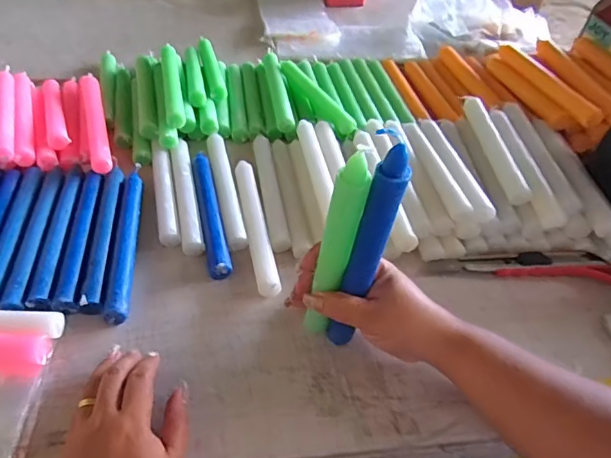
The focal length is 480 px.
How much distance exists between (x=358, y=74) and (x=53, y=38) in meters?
0.534

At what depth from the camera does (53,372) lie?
385 millimetres

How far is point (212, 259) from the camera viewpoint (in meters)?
0.465

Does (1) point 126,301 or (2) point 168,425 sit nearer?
(2) point 168,425

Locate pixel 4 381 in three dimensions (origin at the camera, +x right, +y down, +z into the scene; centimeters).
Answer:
(-24.0, 12.2, 36.5)

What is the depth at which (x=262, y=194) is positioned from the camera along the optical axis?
54.9 cm

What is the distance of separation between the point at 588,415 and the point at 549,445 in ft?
0.106

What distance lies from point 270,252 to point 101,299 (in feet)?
0.549

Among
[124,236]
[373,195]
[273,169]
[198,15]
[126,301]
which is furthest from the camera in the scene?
[198,15]

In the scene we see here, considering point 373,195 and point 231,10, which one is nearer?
point 373,195

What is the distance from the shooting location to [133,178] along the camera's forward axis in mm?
547

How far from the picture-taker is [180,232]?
49.3 centimetres

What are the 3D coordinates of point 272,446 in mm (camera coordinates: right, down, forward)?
(-26, 166, 368)

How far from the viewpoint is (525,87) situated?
68.6 cm

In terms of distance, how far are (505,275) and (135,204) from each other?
39.1 cm

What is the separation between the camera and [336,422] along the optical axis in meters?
0.386

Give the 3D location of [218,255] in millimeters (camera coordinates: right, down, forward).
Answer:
(-86, 26, 468)

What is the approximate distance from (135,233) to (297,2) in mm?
728

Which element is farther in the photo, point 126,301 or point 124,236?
point 124,236

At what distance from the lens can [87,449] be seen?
313 mm

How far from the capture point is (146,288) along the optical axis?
0.452 meters

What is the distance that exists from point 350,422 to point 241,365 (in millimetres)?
99

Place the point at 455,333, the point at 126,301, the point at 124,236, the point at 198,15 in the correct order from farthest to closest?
the point at 198,15 → the point at 124,236 → the point at 126,301 → the point at 455,333
